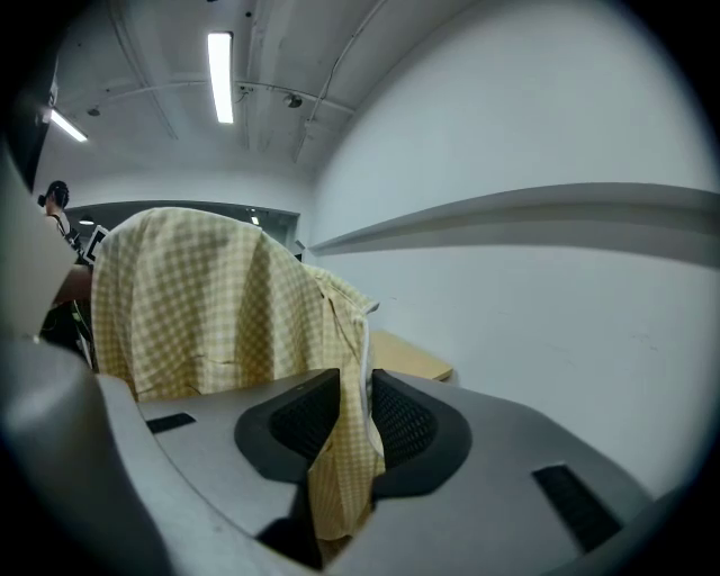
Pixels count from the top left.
The image puts the spot at (408,241) at a depth of 1058mm.
Comparing the spot at (512,350) with the spot at (317,196), the nearer to the camera is the spot at (512,350).
The depth of the spot at (431,177) is 709mm.
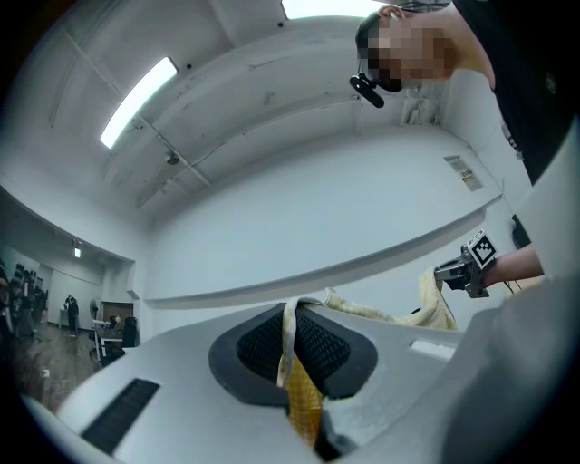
The image puts the spot at (266,250) at a depth of 1200mm.
Comparing the spot at (290,170) with the spot at (248,294), the nearer to the camera is the spot at (248,294).
The depth of the spot at (404,171) is 1115mm.
